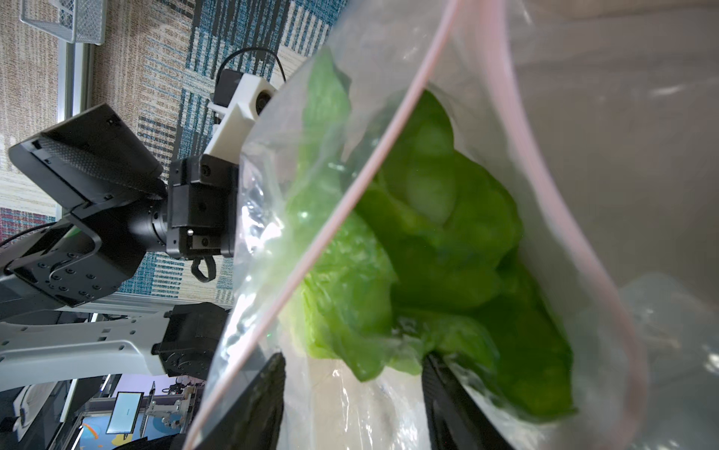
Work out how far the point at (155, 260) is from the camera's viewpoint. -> 623mm
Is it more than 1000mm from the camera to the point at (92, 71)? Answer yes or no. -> No
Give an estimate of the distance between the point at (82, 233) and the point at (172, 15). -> 417mm
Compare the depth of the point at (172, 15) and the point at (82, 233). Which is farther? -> The point at (172, 15)
